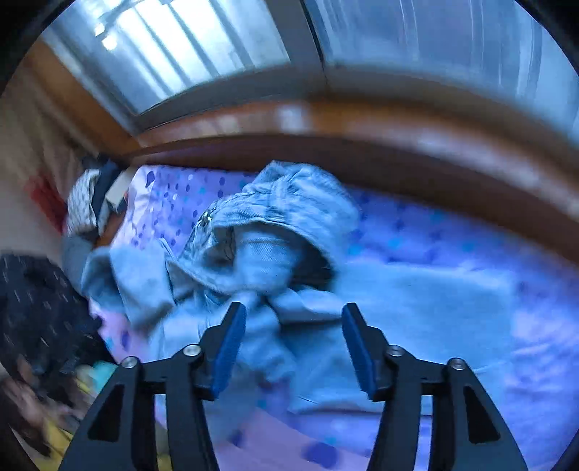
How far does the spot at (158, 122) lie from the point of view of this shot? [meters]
0.459

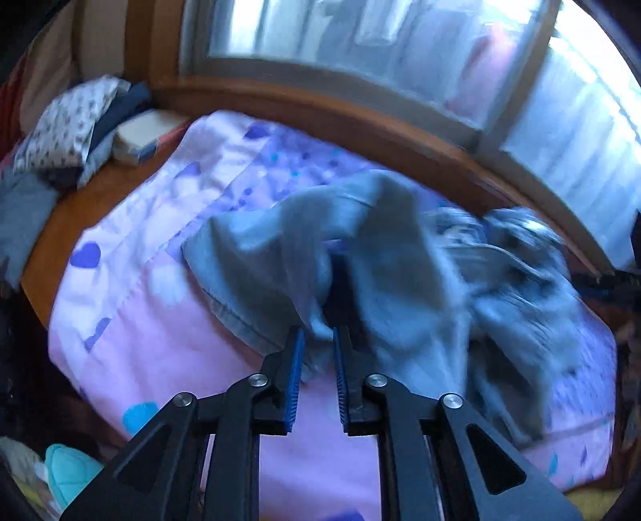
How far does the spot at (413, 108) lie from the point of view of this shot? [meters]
0.345

